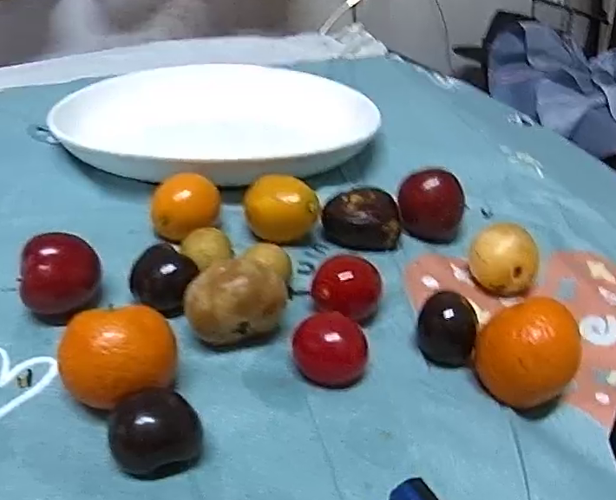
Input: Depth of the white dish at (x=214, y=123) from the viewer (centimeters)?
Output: 44.1 cm
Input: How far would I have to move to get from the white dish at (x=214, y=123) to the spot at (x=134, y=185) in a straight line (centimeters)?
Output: 12.8 cm
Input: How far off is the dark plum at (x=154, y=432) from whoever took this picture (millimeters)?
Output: 152 mm
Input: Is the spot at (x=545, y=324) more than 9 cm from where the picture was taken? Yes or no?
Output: yes
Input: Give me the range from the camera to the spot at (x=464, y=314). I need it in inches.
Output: 8.4 in
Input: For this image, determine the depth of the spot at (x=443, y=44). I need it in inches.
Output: 55.7 in
